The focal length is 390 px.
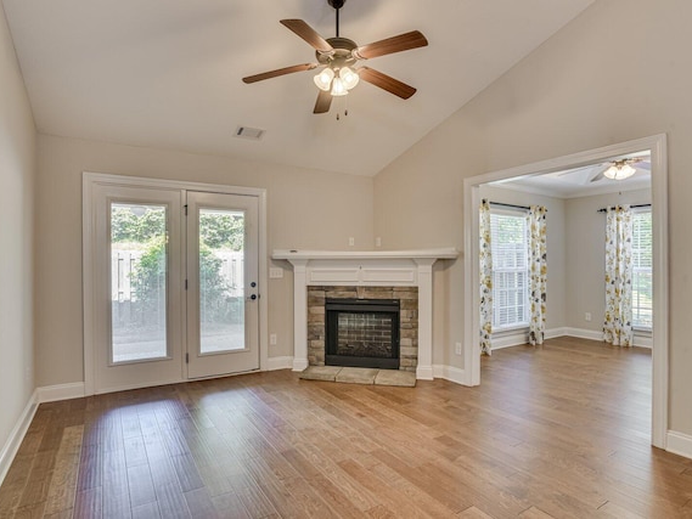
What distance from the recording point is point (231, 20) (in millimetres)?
2733

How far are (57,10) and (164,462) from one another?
2.96m

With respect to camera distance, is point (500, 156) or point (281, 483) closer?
point (281, 483)

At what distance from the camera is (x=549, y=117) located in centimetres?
338

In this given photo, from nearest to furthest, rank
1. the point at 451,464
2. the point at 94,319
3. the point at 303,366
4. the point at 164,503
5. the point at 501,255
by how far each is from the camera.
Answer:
the point at 164,503, the point at 451,464, the point at 94,319, the point at 303,366, the point at 501,255

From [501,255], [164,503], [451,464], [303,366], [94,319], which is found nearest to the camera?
[164,503]

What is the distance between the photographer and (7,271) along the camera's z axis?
2.53m

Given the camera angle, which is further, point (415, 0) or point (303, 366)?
point (303, 366)

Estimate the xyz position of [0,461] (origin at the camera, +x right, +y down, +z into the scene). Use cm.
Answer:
(-207, 121, 230)

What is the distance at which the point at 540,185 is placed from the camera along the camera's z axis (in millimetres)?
6333

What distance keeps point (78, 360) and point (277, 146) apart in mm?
2928

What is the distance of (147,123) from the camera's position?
3635 millimetres

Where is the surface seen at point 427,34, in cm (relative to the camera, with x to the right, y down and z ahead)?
(64, -178, 314)

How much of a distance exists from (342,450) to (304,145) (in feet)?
10.4

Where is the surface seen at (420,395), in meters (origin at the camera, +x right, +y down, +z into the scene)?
(0.71, 1.31, 3.81)

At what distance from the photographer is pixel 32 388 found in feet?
10.9

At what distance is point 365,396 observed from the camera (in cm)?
377

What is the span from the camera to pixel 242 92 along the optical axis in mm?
3489

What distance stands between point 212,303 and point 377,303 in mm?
1855

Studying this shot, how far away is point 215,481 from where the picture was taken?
90.6 inches

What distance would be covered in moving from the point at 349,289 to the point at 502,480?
2.61 metres

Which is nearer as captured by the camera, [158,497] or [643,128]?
[158,497]

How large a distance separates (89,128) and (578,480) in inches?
183
